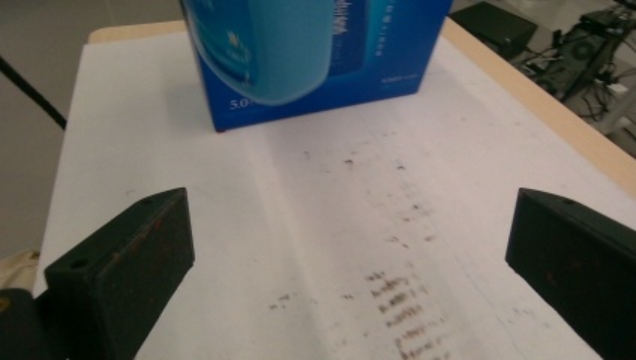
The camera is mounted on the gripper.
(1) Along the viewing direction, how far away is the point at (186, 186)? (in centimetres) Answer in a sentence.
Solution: I'd estimate 28.6 centimeters.
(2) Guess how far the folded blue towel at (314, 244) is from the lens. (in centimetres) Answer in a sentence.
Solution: I don't see any folded blue towel in this image.
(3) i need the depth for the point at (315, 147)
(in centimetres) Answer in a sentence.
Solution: Its depth is about 32.7 centimeters.
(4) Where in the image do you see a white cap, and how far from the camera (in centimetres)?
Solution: This photo doesn't show any white cap.
